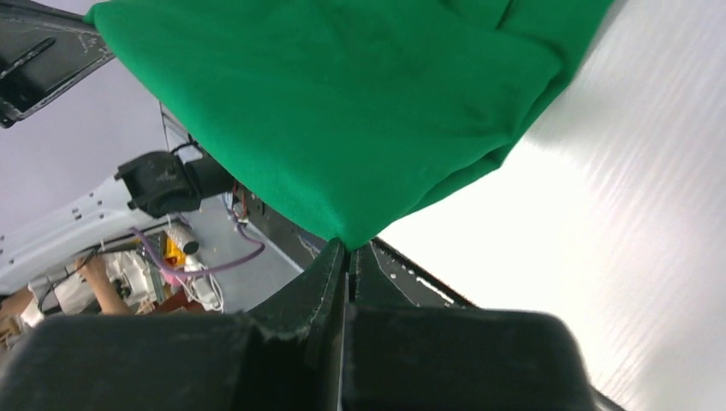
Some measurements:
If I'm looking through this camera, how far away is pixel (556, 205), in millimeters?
Roughly 242 millimeters
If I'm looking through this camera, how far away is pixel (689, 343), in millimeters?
Roughly 212 millimeters
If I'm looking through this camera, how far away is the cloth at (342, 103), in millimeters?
Roughly 190 millimeters
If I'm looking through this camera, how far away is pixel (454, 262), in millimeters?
Roughly 323 millimeters
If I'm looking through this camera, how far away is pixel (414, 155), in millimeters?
Roughly 170 millimeters
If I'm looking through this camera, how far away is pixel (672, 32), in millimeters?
Roughly 176 millimeters
